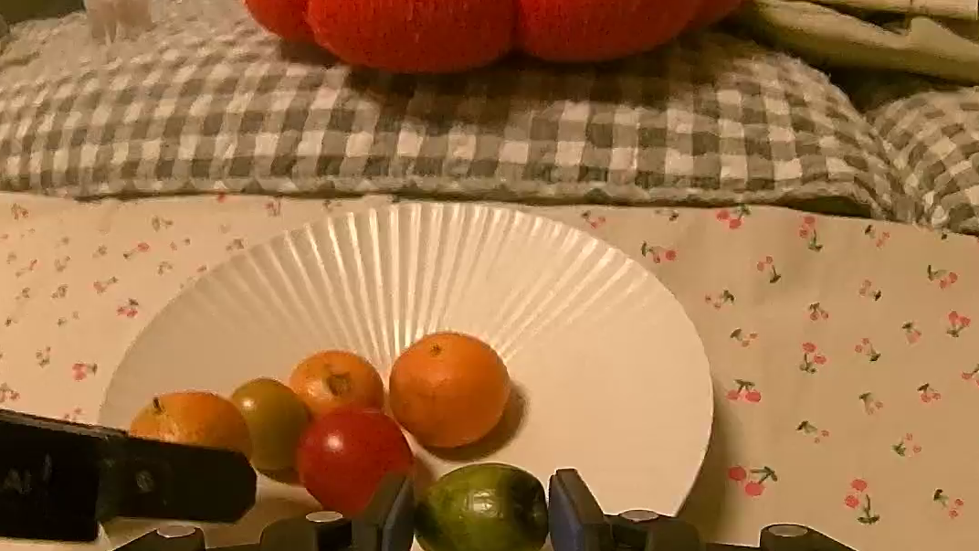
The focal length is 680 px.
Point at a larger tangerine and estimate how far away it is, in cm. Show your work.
Pixel: (450, 388)
Endpoints: (408, 348), (492, 433)
Apparent size = √((492 - 408)² + (433 - 348)²) = 120 px
True size ≈ 4.1 cm
Depth = focal length · true size / apparent size = 680 · 4.1 / 120 = 23.2 cm
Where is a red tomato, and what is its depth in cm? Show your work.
Pixel: (354, 460)
Endpoints: (306, 488), (394, 421)
Apparent size = √((394 - 306)² + (488 - 421)²) = 111 px
True size ≈ 3.6 cm
Depth = focal length · true size / apparent size = 680 · 3.6 / 111 = 22.1 cm
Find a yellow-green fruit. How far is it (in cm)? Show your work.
Pixel: (272, 423)
Endpoints: (260, 378), (292, 471)
Apparent size = √((292 - 260)² + (471 - 378)²) = 98 px
True size ≈ 3.3 cm
Depth = focal length · true size / apparent size = 680 · 3.3 / 98 = 22.9 cm
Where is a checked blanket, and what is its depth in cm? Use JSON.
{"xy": [391, 131], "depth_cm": 38.9}
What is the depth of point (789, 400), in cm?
25.4
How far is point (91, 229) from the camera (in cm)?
40.4
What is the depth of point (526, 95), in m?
0.39
